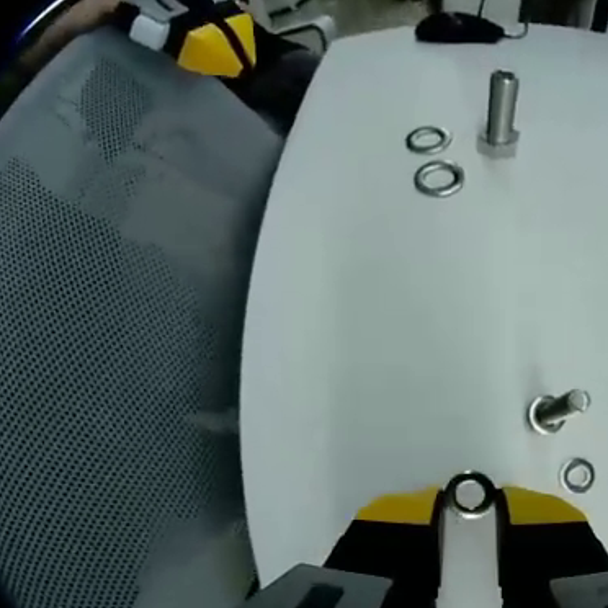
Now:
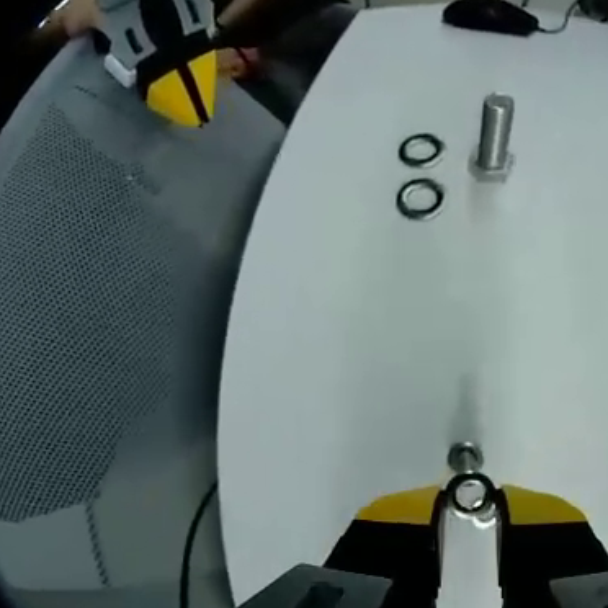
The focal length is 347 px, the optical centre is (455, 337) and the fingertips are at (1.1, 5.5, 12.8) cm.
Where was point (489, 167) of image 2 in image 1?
[499, 143]
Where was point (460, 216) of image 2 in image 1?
[475, 191]
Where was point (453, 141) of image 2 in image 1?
[455, 129]
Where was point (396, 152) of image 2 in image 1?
[403, 143]
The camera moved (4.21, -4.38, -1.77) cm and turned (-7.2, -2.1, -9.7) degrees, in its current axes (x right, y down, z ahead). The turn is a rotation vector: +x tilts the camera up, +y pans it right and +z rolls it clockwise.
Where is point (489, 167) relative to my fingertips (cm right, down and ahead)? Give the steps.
In image 1: (499, 143)
Lens distortion: too large to triangulate
Estimated depth ≈ 22.7 cm
Right of the camera ≈ 2.4 cm
Down from the camera ≈ -12.2 cm
Offset = (right, down, depth) - fingertips = (2.4, -12.2, 22.7) - (1.1, 5.5, 12.8) = (1.3, -17.7, 9.9) cm
Between the fingers? no
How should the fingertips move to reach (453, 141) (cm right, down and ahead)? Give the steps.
In image 1: (455, 129)
Lens distortion: too large to triangulate
Estimated depth ≈ 24.6 cm
Right of the camera ≈ -0.2 cm
Down from the camera ≈ -15.7 cm
Offset = (right, down, depth) - fingertips = (-0.2, -15.7, 24.6) - (1.1, 5.5, 12.8) = (-1.3, -21.2, 11.8) cm
Between the fingers? no
